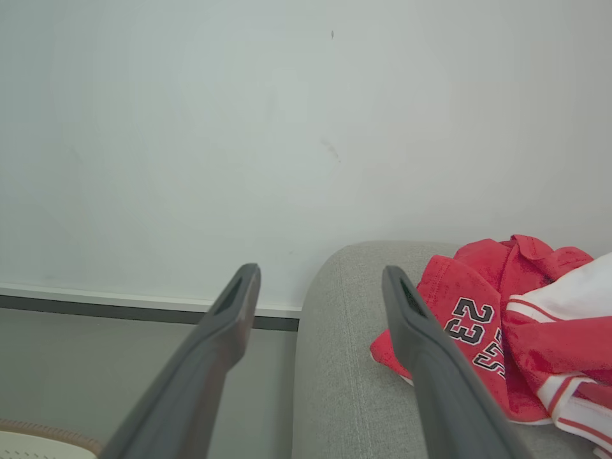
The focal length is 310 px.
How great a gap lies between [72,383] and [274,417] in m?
0.385

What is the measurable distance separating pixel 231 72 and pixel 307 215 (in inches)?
10.28

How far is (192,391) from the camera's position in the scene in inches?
2.45

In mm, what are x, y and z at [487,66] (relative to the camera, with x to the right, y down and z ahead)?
(278, -251, 472)

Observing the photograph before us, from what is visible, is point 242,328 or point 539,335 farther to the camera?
point 539,335

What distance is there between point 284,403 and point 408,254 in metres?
0.385

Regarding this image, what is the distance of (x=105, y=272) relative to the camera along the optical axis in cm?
66.6

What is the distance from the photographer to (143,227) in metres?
0.615

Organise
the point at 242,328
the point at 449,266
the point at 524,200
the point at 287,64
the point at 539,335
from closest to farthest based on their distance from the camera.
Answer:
the point at 242,328, the point at 539,335, the point at 449,266, the point at 287,64, the point at 524,200

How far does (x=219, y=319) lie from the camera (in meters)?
0.081

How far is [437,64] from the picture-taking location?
1.556 ft

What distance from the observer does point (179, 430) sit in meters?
0.055

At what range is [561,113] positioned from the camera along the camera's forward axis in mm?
494

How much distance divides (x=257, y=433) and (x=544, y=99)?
74.3 centimetres

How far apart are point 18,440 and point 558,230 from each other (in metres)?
0.943

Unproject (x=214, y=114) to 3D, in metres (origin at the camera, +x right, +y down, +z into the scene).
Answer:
(-0.147, -0.183, 0.519)

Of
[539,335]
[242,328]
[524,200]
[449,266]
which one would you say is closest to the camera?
[242,328]

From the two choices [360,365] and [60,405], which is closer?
[360,365]

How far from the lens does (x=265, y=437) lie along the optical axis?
511 millimetres

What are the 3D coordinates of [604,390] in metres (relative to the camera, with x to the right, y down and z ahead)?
(0.186, 0.099, 0.166)

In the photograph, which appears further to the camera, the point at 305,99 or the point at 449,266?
the point at 305,99

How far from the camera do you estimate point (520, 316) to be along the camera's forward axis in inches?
8.60

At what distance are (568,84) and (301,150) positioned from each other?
44.5 cm
